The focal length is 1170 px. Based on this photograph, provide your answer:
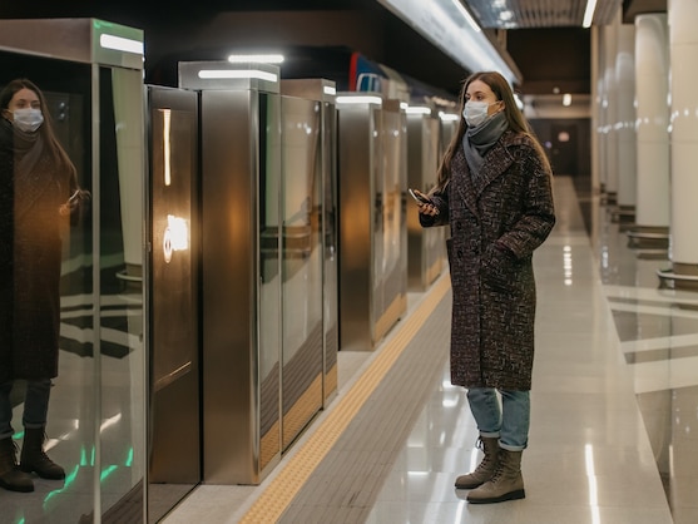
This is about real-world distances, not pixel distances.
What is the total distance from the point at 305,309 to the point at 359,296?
261 centimetres

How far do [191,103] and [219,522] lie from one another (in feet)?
5.58

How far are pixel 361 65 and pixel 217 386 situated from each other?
8.95 m

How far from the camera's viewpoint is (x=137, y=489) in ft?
13.1

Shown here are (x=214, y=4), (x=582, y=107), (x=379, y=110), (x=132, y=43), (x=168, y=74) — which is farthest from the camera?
(x=582, y=107)

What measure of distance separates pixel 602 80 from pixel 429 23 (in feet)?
74.1

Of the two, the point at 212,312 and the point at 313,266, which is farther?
the point at 313,266

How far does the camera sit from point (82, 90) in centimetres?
335

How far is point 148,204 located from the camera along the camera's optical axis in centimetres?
438

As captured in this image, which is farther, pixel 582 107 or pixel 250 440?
pixel 582 107

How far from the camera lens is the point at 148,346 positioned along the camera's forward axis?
173 inches

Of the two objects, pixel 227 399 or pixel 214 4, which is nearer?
pixel 227 399

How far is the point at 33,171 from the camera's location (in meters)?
3.19

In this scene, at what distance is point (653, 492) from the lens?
16.1 feet

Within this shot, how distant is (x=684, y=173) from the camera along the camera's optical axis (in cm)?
1200

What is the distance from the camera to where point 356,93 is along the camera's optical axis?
8.44 metres

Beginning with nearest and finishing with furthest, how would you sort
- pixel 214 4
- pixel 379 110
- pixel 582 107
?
pixel 379 110 < pixel 214 4 < pixel 582 107

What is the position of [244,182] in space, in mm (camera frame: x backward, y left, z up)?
(-4919, 438, 335)

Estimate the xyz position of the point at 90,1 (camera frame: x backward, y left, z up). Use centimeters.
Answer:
(-1518, 336, 338)

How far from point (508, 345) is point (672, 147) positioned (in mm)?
8265

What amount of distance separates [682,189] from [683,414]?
19.9 ft

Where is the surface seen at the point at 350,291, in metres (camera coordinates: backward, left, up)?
(-8.80, -0.01, -0.22)

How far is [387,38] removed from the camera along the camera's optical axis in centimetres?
2429
